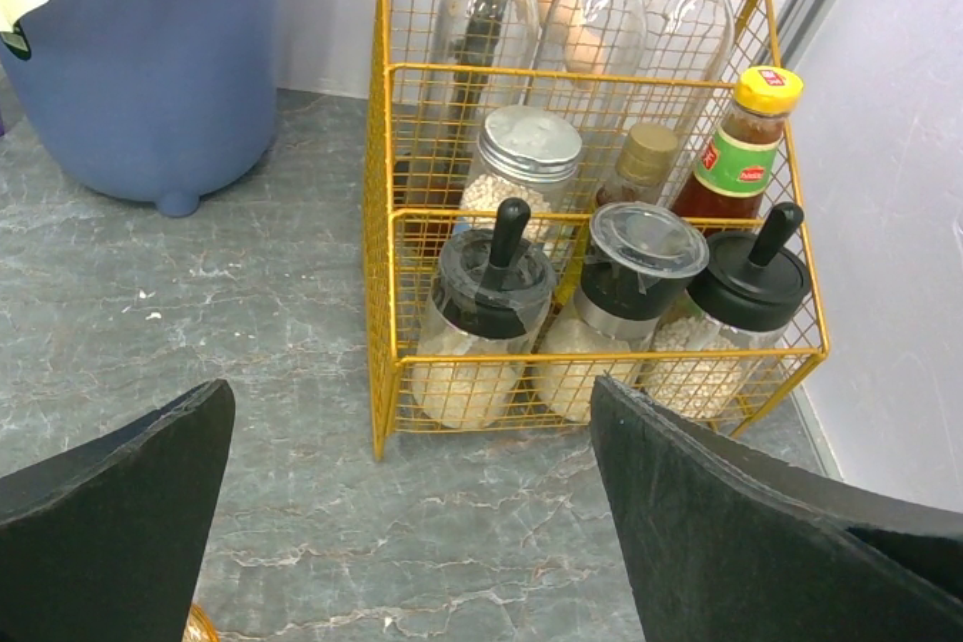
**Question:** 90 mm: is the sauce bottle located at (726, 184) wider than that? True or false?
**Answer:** false

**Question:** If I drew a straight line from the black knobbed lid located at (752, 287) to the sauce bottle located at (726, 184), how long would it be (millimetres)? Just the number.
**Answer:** 68

